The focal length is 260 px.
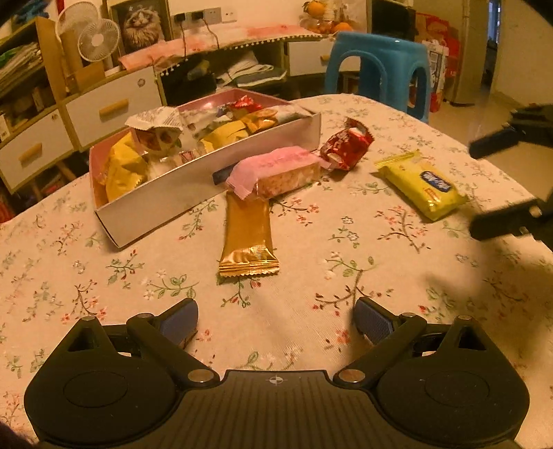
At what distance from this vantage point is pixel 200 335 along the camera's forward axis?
6.08 inches

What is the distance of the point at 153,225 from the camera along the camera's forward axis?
0.715 ft

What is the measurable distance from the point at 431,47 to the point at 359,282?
165.9 centimetres

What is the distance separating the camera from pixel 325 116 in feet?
1.23

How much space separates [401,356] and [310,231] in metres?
0.14

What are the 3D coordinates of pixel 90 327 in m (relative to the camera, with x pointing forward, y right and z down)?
(0.074, -0.070, 0.033)

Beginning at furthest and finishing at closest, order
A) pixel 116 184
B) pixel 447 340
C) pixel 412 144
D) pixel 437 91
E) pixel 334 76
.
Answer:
pixel 437 91 > pixel 334 76 > pixel 412 144 > pixel 116 184 > pixel 447 340

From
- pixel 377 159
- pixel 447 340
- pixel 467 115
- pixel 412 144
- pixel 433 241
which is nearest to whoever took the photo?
pixel 447 340

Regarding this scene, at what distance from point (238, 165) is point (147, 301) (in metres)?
0.14

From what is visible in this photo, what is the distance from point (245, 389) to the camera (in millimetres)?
56

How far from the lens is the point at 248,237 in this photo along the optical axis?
0.19 metres

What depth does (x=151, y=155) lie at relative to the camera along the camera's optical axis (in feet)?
0.84

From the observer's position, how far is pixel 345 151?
250mm

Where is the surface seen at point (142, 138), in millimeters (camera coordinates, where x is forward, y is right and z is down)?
(239, -148, -110)

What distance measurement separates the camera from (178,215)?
0.765ft

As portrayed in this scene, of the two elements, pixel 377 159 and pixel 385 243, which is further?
pixel 377 159

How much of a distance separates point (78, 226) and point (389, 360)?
32.5 cm

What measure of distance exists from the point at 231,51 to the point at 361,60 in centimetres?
54.7

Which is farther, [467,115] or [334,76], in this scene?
[467,115]

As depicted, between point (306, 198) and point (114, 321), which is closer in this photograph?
point (114, 321)

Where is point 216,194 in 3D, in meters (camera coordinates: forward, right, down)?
(0.244, -0.059, -0.044)

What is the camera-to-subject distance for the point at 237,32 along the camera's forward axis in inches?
31.84

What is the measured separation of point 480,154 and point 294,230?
0.595ft
